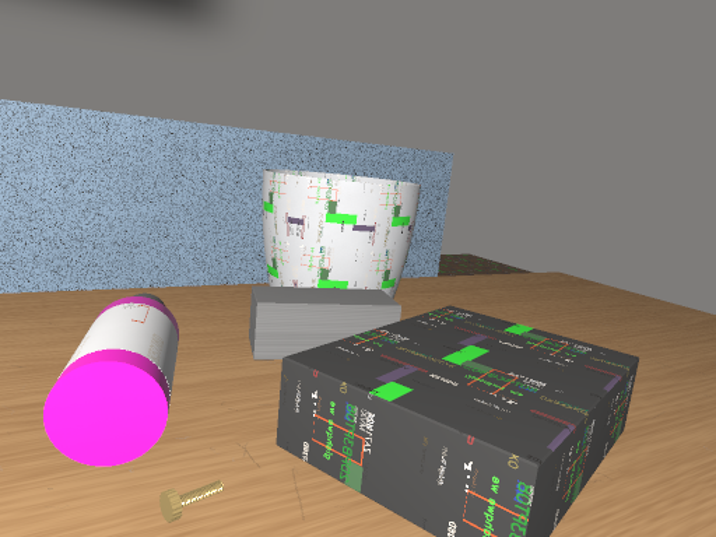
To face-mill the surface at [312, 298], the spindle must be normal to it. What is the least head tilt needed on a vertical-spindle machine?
1 degree

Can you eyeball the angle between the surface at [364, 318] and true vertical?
0 degrees

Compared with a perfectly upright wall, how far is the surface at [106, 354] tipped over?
86 degrees

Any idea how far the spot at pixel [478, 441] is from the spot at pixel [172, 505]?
12.1 cm

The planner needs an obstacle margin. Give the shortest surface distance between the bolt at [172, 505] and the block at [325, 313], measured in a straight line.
15.6 cm

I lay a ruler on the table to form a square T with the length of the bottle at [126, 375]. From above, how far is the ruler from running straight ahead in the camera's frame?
75 degrees

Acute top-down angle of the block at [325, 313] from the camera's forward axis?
74 degrees

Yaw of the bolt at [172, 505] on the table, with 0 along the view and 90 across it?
45 degrees

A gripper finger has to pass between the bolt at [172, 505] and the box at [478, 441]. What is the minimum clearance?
4.6 cm

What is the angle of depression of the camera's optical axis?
12 degrees

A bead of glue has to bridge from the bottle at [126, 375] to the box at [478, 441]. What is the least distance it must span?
5.2 cm

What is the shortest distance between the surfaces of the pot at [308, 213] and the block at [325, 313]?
2.0 cm

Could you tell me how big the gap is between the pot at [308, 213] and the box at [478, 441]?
9.2 cm

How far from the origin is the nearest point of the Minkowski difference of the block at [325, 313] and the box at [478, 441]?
3.1 cm

